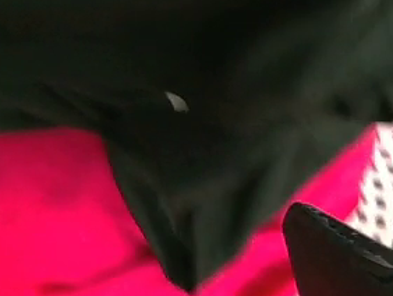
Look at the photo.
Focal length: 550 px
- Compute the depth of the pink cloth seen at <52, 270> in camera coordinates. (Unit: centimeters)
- I'd say 19.1 centimeters.
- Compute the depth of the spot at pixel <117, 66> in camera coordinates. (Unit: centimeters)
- I'd say 13.5 centimeters.
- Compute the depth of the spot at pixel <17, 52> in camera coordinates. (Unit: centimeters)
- I'd say 13.0 centimeters.
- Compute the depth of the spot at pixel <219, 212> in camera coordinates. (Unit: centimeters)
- I'd say 19.6 centimeters.
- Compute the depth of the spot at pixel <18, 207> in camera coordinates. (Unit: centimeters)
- I'd say 18.5 centimeters.
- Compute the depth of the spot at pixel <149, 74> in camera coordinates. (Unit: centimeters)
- I'd say 13.7 centimeters.
